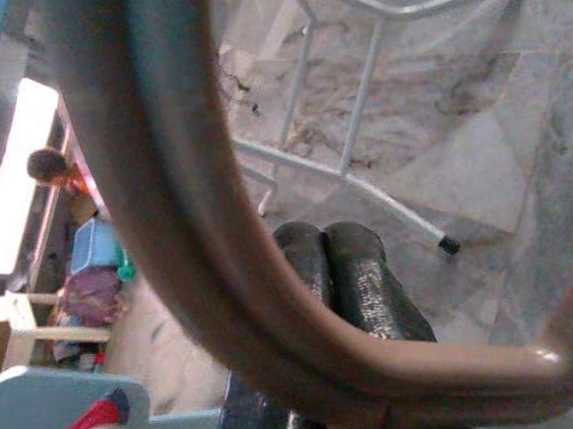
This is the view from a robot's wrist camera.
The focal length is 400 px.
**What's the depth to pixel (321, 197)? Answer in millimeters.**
about 1004 mm

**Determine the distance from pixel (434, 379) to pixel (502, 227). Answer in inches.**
about 27.6 in

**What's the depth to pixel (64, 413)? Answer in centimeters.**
about 46.3 cm

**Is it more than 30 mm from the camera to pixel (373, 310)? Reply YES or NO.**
YES

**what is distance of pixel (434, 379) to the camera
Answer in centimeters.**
about 6.3 cm

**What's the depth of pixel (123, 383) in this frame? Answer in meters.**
about 0.506 m

